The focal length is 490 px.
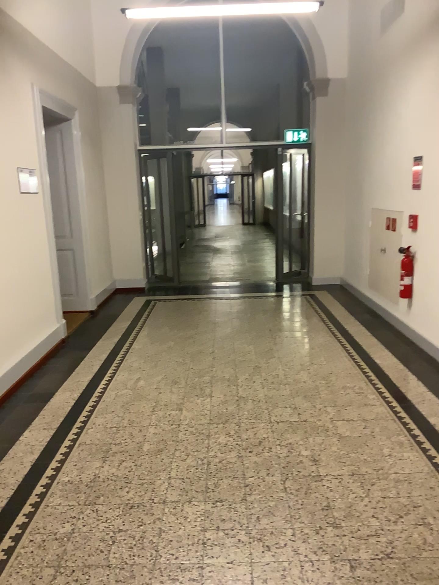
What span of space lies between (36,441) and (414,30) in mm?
4597

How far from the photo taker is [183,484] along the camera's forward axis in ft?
8.27

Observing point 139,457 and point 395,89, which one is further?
point 395,89

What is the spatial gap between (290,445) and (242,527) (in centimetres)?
76

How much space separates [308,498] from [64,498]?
1.22 m

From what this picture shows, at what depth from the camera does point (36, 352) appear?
431cm

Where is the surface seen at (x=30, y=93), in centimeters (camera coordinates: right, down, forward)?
(-169, -172, 434)

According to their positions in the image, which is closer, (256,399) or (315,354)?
(256,399)

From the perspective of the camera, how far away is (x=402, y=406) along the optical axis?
3309mm

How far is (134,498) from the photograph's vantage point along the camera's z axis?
2418mm

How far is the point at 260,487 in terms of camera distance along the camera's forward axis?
8.17 ft

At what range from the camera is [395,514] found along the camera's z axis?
2.25 metres

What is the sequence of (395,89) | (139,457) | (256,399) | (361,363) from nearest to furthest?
1. (139,457)
2. (256,399)
3. (361,363)
4. (395,89)

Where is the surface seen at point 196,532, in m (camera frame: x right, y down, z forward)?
(-0.10, 1.11, 2.18)

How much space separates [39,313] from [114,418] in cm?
154

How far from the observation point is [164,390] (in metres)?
3.73

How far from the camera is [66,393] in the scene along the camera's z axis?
3693mm

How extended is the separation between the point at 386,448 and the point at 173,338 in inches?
103

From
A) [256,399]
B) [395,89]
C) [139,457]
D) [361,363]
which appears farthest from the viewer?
[395,89]

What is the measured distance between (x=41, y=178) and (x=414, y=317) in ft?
12.5

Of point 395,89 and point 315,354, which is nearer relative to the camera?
point 315,354

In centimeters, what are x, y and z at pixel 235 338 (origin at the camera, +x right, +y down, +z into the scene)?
(17, 53, 491)

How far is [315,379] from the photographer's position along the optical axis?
382cm
